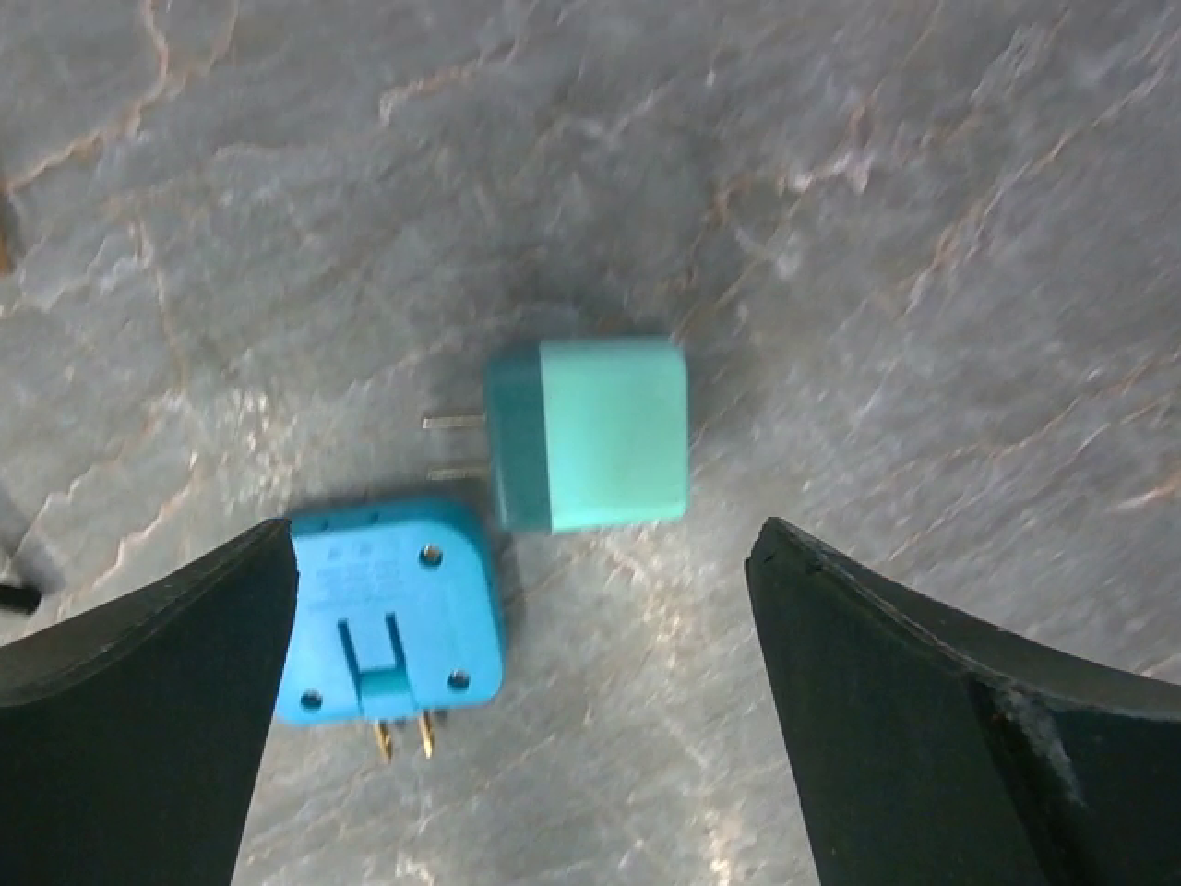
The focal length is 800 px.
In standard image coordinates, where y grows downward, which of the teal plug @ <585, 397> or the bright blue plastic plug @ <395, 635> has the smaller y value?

the teal plug

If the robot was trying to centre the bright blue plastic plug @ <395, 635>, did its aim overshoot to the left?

no

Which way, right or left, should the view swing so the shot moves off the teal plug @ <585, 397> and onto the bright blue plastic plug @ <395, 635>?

left

